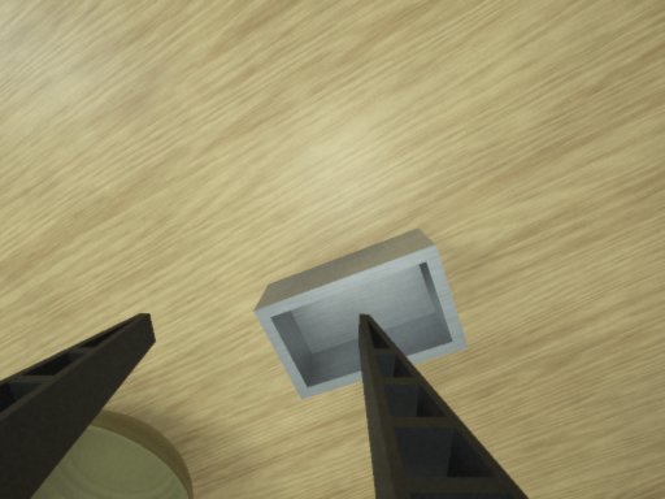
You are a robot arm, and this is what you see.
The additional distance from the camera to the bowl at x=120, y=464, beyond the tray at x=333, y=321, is 4cm.
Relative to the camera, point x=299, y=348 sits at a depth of 17cm.
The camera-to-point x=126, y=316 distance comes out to 19cm.
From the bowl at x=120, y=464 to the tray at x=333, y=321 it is 21cm.
